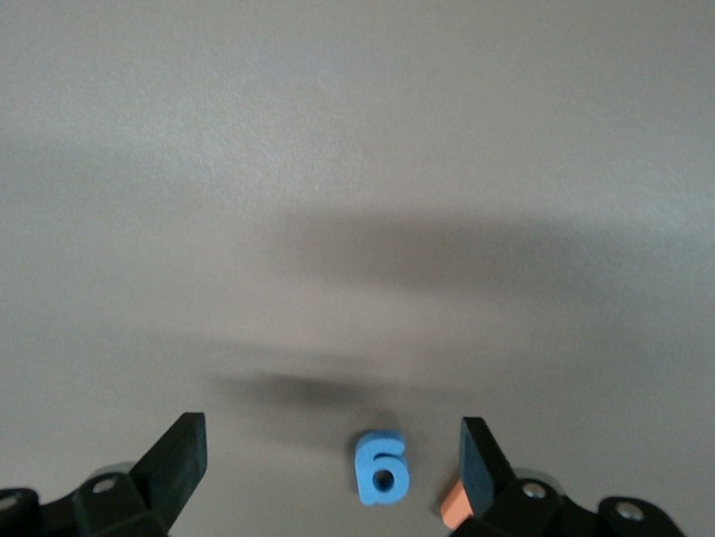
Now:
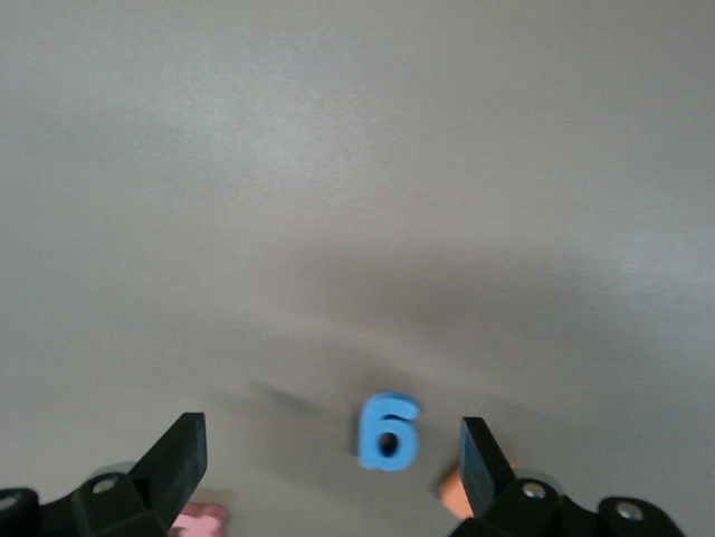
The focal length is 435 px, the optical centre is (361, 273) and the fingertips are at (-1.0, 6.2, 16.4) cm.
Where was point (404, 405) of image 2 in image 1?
[394, 443]
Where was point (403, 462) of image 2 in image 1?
[400, 493]
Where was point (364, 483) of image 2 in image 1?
[366, 518]
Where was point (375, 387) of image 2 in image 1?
[365, 426]
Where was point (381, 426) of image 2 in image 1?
[375, 464]
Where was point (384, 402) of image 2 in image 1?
[375, 442]
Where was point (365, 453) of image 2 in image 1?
[363, 490]
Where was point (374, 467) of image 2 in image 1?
[374, 501]
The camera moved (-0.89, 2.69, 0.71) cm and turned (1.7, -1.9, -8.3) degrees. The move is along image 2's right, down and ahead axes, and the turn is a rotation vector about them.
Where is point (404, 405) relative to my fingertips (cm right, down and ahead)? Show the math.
Same point in image 1: (394, 443)
Lens distortion: small
With the camera's turn undone = (394, 443) rotated by (-1.7, 1.9, 8.3) degrees = (383, 462)
Shift in y = 462 - 405 = 57 px
Pixels from centre = 462 - 273 = 189 px
Depth = (focal length * move down - pixels from centre * move ahead) / shift = (435 * 2.69 - 189 * 0.71) / 57 = (1170.15 - 134.19) / 57 = 1035.96 / 57 = 18.2 cm
Right of the camera = (x - centre x) * depth / focal length = (404 - 361) * 18.2 / 435 = 1.8 cm
Down from the camera = (y - centre y) * depth / focal length = (405 - 273) * 18.2 / 435 = 5.5 cm
Offset = (right, down, depth) - fingertips = (1.8, 5.5, 18.2) - (-1.0, 6.2, 16.4) = (2.8, -0.7, 1.8) cm
Would closing now pinch that exact spot? no
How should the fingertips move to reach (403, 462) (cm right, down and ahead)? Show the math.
Same point in image 1: (400, 493)
Lens distortion: small
With the camera's turn undone = (400, 493) rotated by (-1.7, 1.9, 8.3) degrees = (382, 514)
Shift in y = 514 - 462 = 52 px
Pixels from centre = 514 - 273 = 241 px
Depth = (focal length * move down - pixels from centre * move ahead) / shift = (435 * 2.69 - 241 * 0.71) / 52 = (1170.15 - 171.11) / 52 = 999.04 / 52 = 19.2 cm
Right of the camera = (x - centre x) * depth / focal length = (403 - 361) * 19.2 / 435 = 1.9 cm
Down from the camera = (y - centre y) * depth / focal length = (462 - 273) * 19.2 / 435 = 8.3 cm
Offset = (right, down, depth) - fingertips = (1.9, 8.3, 19.2) - (-1.0, 6.2, 16.4) = (2.9, 2.1, 2.8) cm
Would closing now pinch that exact spot? no
